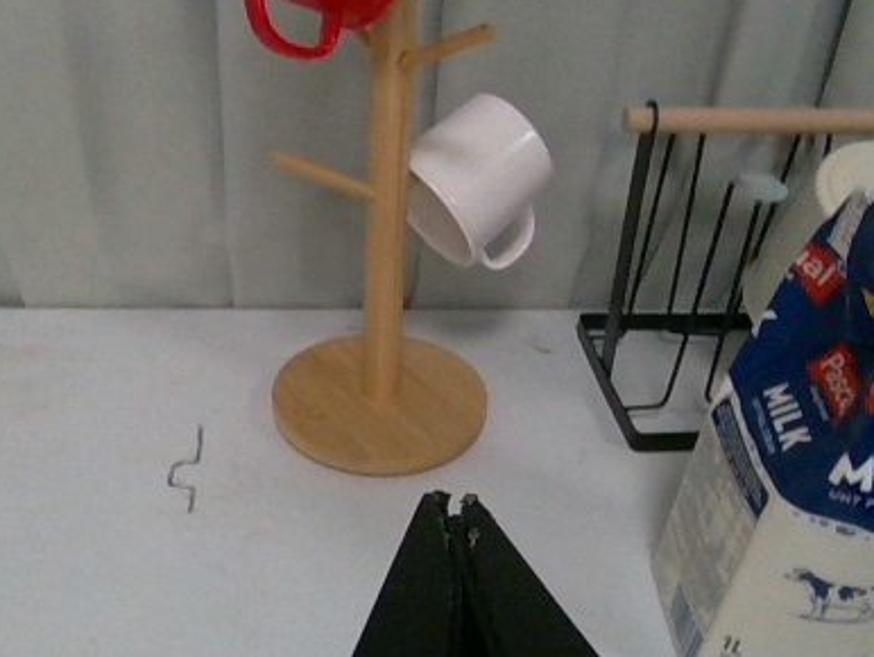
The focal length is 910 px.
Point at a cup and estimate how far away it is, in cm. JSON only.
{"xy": [478, 166], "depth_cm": 46.7}
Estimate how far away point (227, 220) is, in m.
0.580
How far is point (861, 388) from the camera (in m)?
0.299
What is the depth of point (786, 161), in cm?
52.7
